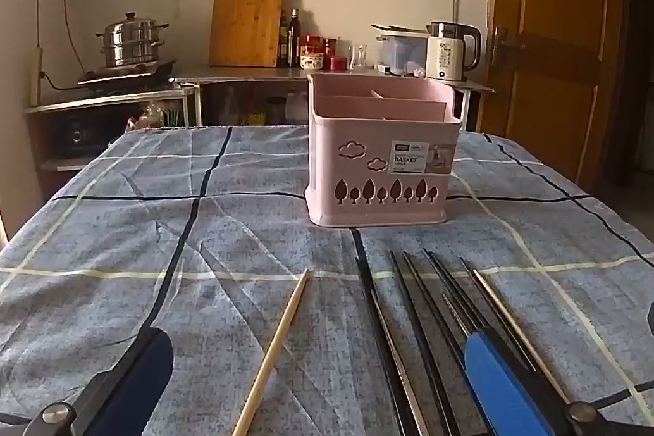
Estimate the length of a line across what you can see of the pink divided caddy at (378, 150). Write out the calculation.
Actual span ≈ 14.5 cm
Edge pixels: (309, 149), (454, 153)
Span in pixels = √((454 - 309)² + (153 - 149)²) = 145 px
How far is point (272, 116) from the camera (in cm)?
166.3
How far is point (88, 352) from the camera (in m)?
0.22
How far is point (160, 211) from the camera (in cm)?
39.5
